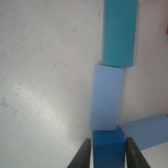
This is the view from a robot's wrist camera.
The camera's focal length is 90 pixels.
Your fingertips get to the light blue blocks at pixel <105, 97> if you move the hand 3 millimeters right, 39 millimeters up and 12 millimeters forward.
Lining my fingers up with the dark blue cube at pixel <107, 147> takes a sideways move of 3 millimeters right.
